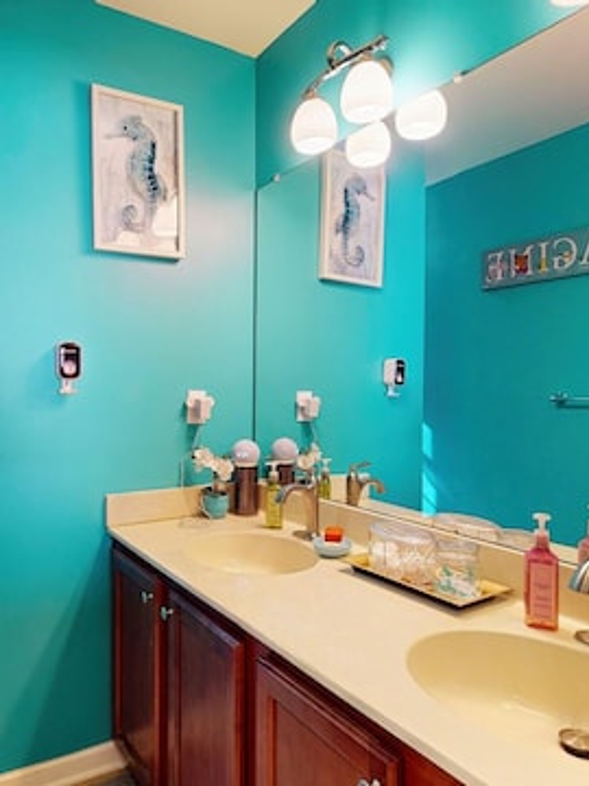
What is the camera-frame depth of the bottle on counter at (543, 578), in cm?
108.2
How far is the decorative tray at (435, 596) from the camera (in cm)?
124.6
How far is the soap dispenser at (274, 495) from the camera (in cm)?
188.9
